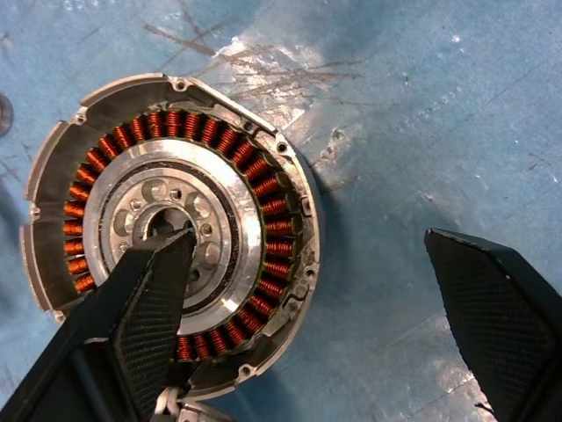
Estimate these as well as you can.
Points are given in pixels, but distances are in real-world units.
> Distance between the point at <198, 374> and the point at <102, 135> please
8.1 cm
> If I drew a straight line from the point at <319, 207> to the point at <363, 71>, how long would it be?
4.8 cm
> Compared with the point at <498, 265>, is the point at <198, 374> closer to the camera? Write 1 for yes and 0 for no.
0
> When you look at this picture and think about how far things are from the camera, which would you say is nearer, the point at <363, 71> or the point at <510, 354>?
the point at <510, 354>
